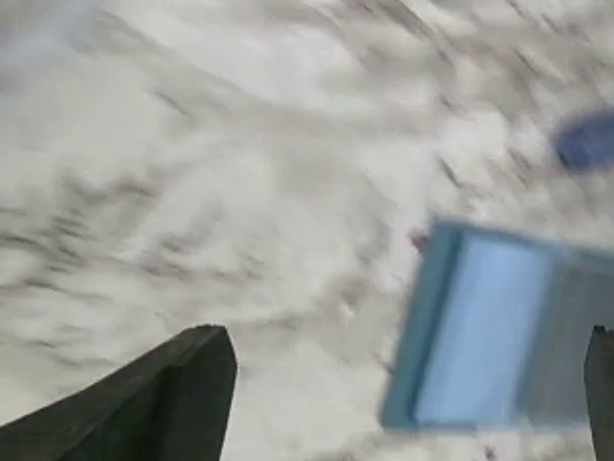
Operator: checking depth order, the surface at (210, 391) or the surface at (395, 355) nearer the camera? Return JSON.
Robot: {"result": "surface at (210, 391)"}
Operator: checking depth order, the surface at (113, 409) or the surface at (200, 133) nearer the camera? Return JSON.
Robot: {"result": "surface at (113, 409)"}
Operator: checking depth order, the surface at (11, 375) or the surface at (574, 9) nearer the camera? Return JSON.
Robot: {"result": "surface at (11, 375)"}
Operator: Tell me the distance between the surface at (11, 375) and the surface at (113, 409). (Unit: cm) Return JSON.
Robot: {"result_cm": 21.0}
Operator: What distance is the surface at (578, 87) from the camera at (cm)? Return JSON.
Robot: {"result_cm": 38.5}
